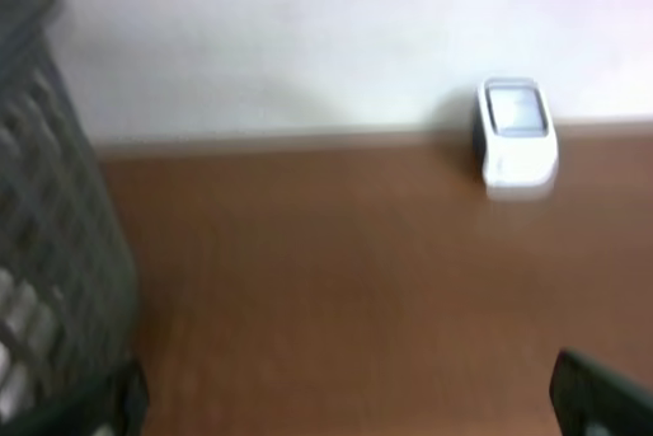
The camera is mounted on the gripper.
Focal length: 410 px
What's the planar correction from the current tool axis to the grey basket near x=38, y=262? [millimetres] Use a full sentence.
The sideways and vertical offset from the gripper's axis to the grey basket near x=38, y=262 is 184mm to the left and 51mm down.

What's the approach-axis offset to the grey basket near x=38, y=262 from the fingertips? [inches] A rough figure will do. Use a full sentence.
For the fingertips to be even with the grey basket near x=38, y=262, the arm must advance 5in.

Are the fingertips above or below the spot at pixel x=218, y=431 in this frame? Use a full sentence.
In the frame, the fingertips are above the spot at pixel x=218, y=431.

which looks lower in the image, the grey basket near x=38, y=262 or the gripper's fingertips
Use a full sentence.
The gripper's fingertips are lower in the image.

